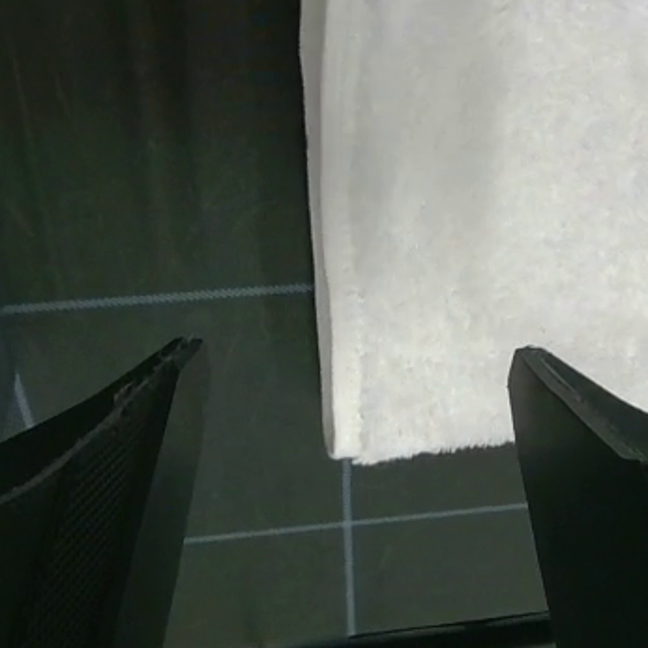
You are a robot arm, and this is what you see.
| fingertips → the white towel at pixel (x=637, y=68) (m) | 0.097 |
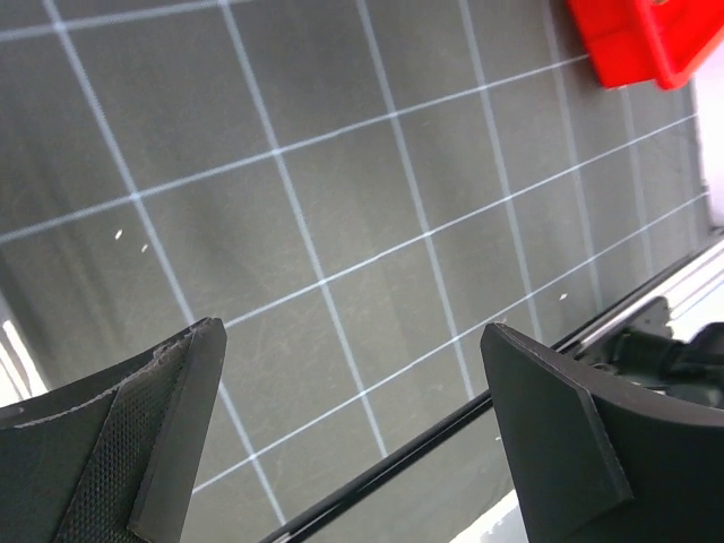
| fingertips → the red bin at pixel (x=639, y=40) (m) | 0.447 |
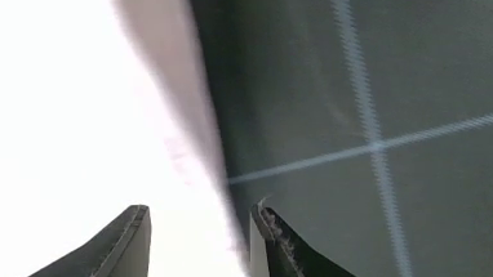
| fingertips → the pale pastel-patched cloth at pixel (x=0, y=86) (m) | 0.106 |
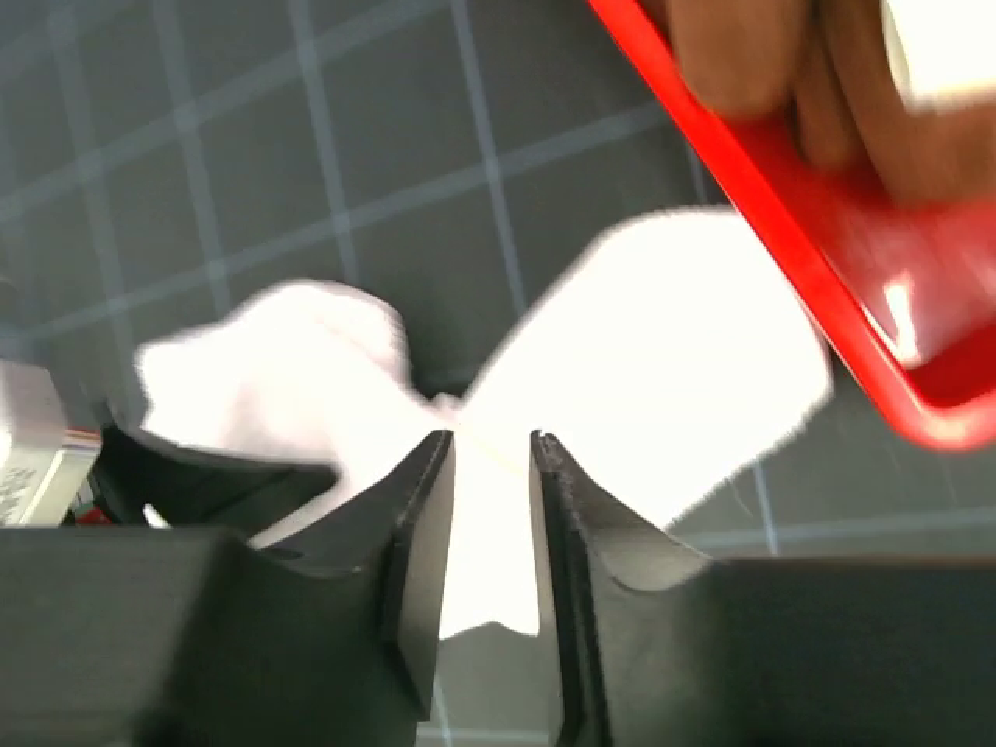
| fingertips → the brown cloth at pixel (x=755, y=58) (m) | 0.155 |
